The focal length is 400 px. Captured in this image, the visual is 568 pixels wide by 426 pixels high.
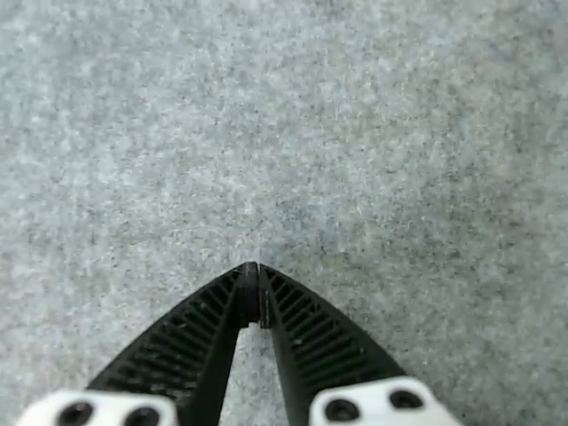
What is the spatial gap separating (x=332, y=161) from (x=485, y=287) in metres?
0.065

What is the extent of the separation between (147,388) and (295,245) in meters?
0.075

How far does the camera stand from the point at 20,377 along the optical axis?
16.1 cm

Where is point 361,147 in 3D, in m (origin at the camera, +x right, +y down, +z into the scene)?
(0.031, -0.021, 0.141)

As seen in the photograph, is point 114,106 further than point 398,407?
Yes

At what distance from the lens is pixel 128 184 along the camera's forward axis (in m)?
0.155

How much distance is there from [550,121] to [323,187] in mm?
77

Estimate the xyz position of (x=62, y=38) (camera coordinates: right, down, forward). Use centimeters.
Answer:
(-8.3, -6.8, 16.1)

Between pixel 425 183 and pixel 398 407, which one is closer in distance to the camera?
pixel 398 407

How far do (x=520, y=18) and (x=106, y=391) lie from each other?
16.3 cm

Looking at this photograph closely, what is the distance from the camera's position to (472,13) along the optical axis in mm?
138

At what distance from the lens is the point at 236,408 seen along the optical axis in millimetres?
145

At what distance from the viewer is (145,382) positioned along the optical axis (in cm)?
8.3

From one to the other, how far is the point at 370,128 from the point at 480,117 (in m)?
0.036

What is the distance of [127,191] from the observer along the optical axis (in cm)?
15.5

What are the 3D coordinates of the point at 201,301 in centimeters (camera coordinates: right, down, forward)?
(-1.9, 2.5, 11.1)

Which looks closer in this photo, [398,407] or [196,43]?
[398,407]

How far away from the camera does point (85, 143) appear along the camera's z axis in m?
0.158

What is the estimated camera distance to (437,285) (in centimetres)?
13.6

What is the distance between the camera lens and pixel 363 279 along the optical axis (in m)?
0.140

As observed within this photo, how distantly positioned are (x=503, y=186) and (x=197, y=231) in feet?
0.349
